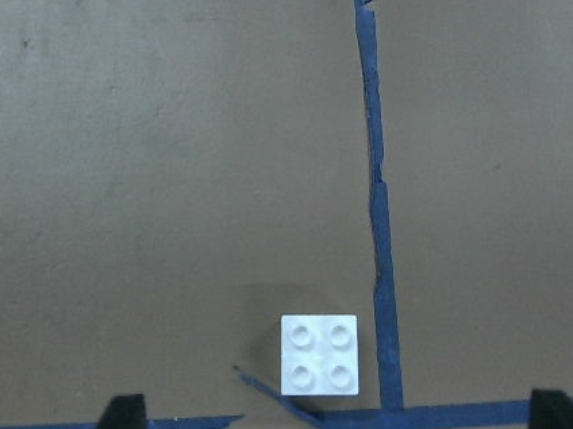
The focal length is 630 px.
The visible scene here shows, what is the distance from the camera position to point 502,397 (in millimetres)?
285

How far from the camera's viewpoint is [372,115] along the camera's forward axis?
0.307 m

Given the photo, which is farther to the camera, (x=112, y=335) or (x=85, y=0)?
(x=85, y=0)

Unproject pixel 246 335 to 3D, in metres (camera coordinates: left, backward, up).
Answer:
(0.018, -0.285, -0.054)

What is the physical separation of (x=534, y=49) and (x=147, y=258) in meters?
0.219

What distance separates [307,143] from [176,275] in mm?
88

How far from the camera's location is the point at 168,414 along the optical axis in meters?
0.277

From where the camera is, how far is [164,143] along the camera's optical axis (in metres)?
0.300

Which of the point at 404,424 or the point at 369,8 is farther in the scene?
the point at 369,8

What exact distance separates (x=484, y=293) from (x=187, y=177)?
0.489ft

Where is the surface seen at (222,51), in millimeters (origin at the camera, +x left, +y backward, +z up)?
(32, -310, 81)

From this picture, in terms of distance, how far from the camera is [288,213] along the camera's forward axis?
29.6 centimetres

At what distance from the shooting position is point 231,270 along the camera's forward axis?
290 millimetres

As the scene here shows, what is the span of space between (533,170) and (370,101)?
8.6 cm

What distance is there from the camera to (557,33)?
1.049ft

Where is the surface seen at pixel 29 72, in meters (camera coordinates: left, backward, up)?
(0.126, -0.304, 0.070)

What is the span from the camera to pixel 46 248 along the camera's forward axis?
0.289 metres

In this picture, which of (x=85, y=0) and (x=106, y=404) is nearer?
(x=106, y=404)

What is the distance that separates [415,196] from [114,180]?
14.3cm

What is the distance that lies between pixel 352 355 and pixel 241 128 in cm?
11.8

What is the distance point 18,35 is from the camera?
308 millimetres
